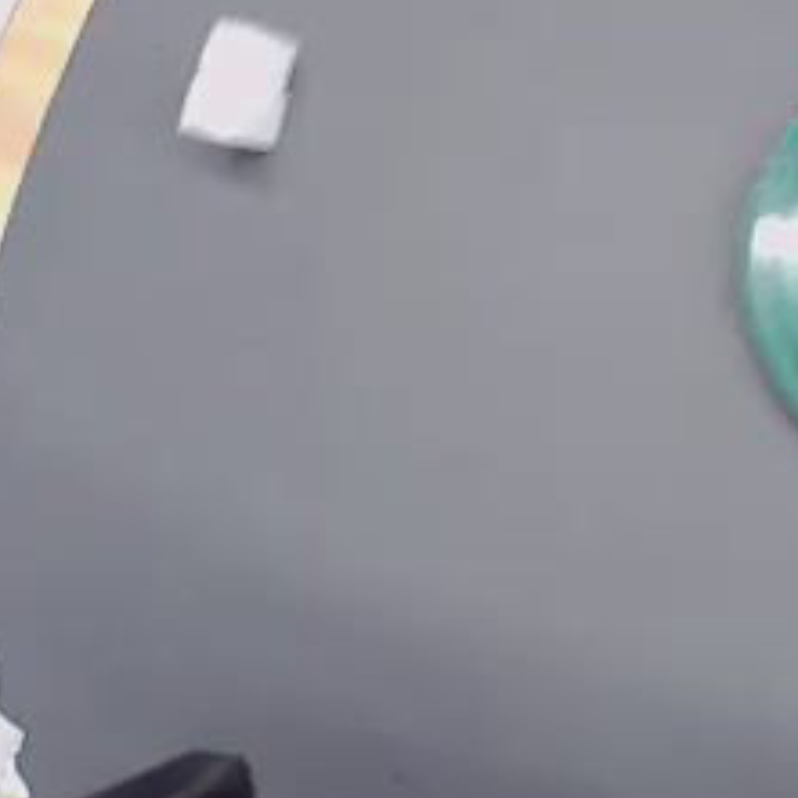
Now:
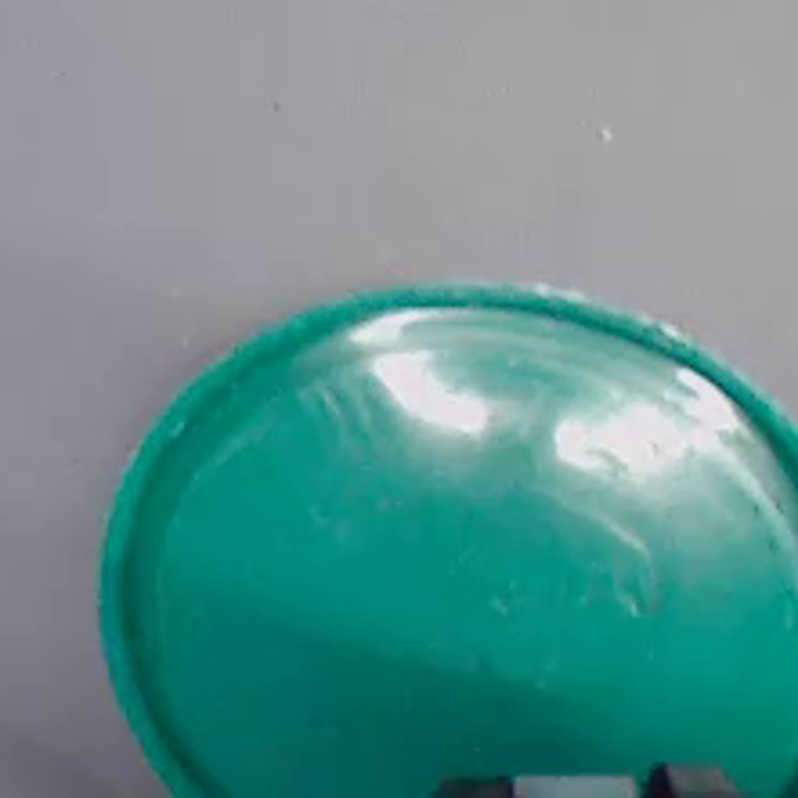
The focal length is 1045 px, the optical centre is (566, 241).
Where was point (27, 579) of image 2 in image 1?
[678, 228]
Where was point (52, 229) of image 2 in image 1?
[730, 28]
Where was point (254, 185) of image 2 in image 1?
out of view
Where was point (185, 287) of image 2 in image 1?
out of view
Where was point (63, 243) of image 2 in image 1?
[738, 36]
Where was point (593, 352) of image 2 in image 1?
out of view
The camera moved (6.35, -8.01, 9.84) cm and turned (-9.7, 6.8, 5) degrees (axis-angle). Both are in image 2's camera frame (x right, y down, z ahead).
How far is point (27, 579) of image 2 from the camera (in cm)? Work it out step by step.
In image 1: (678, 228)
Lens distortion: too large to triangulate
Depth by eye ≈ 10.2 cm
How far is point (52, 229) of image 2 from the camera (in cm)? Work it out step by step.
In image 1: (730, 28)
Lens distortion: too large to triangulate
Depth by eye ≈ 10.5 cm
